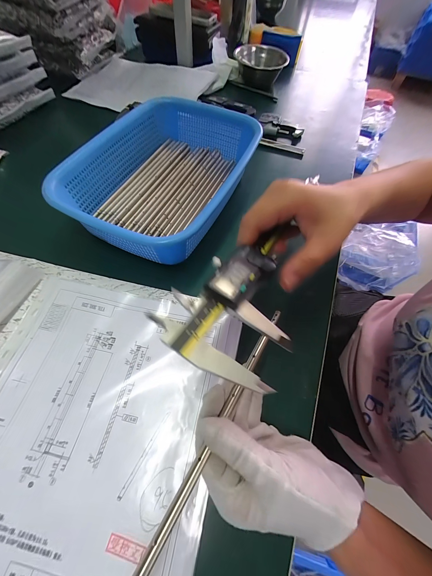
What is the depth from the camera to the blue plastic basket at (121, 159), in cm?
33.1
